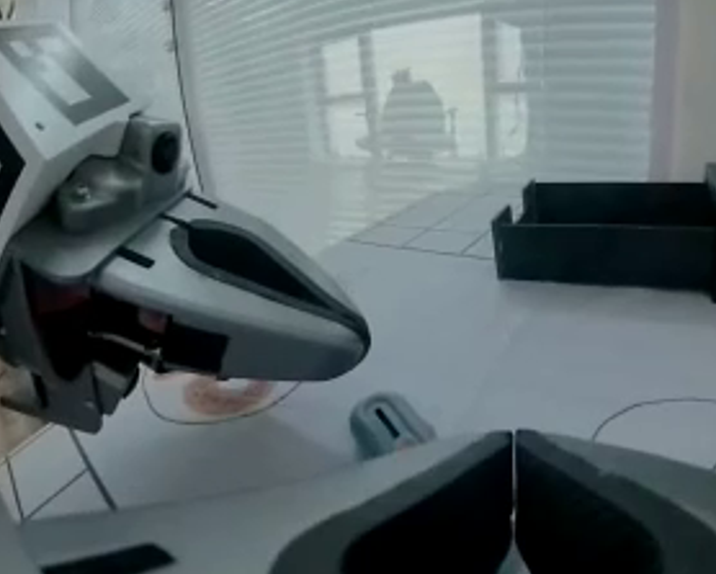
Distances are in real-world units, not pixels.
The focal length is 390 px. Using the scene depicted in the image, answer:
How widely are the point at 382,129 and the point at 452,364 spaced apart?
20.21 inches

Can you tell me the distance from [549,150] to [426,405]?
0.420m

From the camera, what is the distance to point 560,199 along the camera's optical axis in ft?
1.077

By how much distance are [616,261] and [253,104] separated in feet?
2.674

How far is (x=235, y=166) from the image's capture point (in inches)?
37.71

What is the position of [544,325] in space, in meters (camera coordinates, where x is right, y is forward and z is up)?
(0.111, 0.219, -0.026)

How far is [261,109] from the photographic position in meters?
0.812

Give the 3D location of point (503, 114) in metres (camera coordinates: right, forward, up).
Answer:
(0.188, 0.480, 0.242)

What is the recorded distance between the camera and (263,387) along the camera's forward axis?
0.245 metres

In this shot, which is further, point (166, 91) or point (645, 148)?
point (166, 91)

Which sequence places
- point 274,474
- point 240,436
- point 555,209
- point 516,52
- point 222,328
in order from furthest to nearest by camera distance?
point 516,52 > point 555,209 > point 240,436 > point 274,474 > point 222,328

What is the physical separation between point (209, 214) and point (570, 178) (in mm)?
452

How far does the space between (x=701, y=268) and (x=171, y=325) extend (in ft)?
0.951

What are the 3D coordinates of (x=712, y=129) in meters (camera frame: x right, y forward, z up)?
(0.374, 0.281, 0.175)

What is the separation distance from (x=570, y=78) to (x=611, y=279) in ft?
1.062

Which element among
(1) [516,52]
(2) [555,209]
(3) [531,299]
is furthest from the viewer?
(1) [516,52]

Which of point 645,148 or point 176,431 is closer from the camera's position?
point 176,431

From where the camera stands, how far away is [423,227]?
0.423 meters

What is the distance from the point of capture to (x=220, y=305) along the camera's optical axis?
0.485ft

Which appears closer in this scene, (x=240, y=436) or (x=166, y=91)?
(x=240, y=436)

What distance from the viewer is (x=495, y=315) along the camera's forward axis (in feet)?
0.802

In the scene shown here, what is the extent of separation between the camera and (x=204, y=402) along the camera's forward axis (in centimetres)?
24.6

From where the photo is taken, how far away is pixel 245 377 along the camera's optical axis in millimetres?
162
